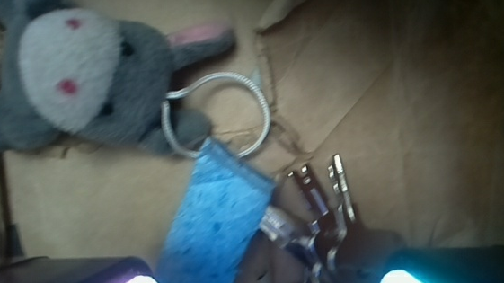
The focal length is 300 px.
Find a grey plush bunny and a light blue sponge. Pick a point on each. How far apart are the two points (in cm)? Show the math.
Grey plush bunny: at (73, 70), depth ≈ 7.1 cm
Light blue sponge: at (213, 245), depth ≈ 9.5 cm
Difference across the image ≈ 5.8 cm
Depth difference = 9.5 - 7.1 = 2.4 cm
Distance = √(difference across the image² + depth difference²) = √(5.8² + 2.4²) = 6.3 cm
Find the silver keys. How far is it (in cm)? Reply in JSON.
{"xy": [318, 219], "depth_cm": 11.8}
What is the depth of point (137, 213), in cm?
11.5
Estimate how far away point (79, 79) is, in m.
0.073
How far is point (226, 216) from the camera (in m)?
0.095
